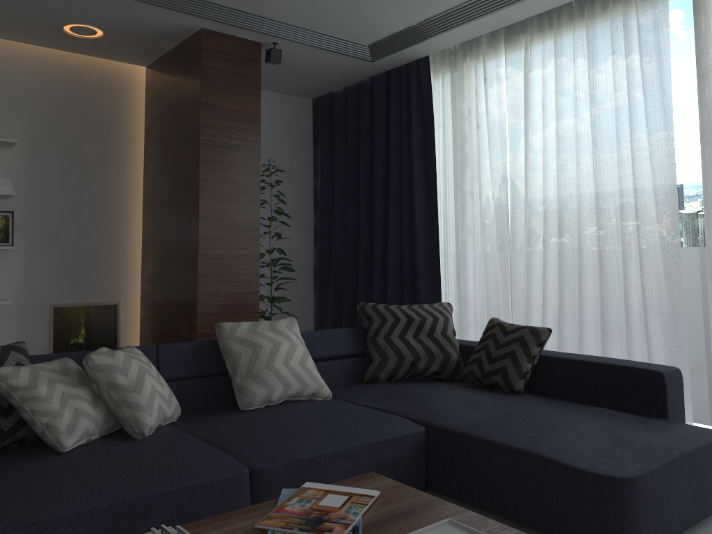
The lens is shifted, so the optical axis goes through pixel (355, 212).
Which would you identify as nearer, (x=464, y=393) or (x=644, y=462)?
(x=644, y=462)

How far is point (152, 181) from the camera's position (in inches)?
184

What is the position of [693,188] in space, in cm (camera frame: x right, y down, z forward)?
(183, -13, 333)

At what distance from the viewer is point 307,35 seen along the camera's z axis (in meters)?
4.23

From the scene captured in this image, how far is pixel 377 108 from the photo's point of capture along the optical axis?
513cm

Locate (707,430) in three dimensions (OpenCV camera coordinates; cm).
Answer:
(141, 88, 247)

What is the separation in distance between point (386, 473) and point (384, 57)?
3188mm

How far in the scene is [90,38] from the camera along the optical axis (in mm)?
4265

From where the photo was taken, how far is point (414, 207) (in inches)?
186

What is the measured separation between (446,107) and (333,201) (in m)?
1.50

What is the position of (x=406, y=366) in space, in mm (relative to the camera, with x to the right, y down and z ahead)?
(277, 847, 3379)

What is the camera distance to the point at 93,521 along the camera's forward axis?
5.65 ft

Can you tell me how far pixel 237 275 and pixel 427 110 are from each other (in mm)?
1896

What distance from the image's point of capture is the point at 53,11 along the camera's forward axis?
3.83 metres

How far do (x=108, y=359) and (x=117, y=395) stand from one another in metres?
0.15

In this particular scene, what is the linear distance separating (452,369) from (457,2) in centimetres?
217

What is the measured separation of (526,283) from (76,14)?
131 inches

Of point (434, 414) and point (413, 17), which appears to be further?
point (413, 17)

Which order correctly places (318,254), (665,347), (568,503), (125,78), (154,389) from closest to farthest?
(568,503)
(154,389)
(665,347)
(125,78)
(318,254)

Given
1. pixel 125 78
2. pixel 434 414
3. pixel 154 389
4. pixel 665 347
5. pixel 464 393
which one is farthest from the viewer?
pixel 125 78

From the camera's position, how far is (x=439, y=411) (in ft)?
8.84

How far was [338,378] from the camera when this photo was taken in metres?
3.37

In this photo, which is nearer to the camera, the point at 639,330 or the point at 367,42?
the point at 639,330
